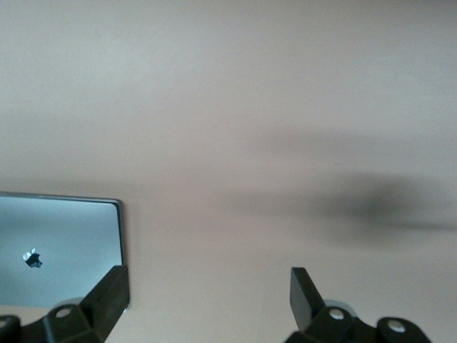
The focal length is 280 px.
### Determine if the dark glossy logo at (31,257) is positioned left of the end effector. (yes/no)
Yes

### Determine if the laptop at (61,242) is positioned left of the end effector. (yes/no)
Yes

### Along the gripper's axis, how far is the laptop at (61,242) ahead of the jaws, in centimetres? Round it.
28 cm

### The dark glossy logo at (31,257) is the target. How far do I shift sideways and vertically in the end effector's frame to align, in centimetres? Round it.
Left 32 cm, down 12 cm

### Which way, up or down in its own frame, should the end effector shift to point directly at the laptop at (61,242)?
Down

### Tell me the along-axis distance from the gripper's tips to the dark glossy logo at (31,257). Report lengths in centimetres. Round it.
29 cm

